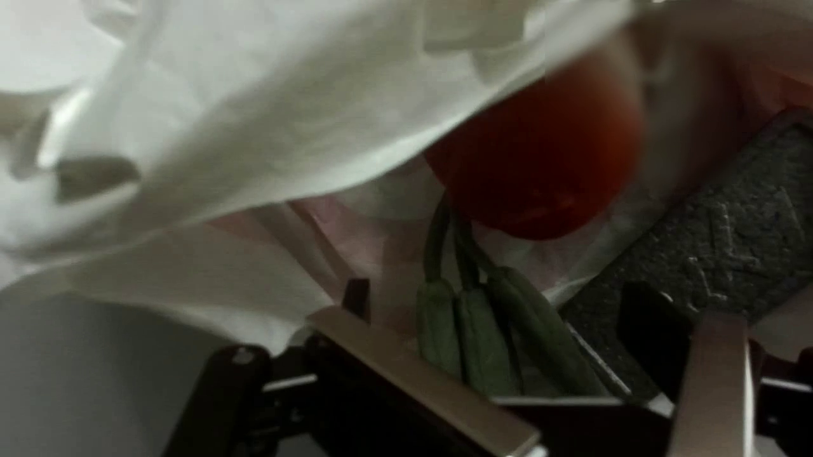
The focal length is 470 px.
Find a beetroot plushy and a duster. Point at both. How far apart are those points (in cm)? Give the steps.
Beetroot plushy: pixel (553, 159), depth ≈ 14.1 cm
Duster: pixel (731, 235), depth ≈ 17.9 cm
Offset across the image ≈ 8.3 cm
Depth offset = 17.9 - 14.1 = 3.8 cm
Total distance = √(offset across the image² + depth offset²) = √(8.3² + 3.8²) = 9.1 cm
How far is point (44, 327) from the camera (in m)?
0.27
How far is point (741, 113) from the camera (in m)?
0.19
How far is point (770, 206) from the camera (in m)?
0.17
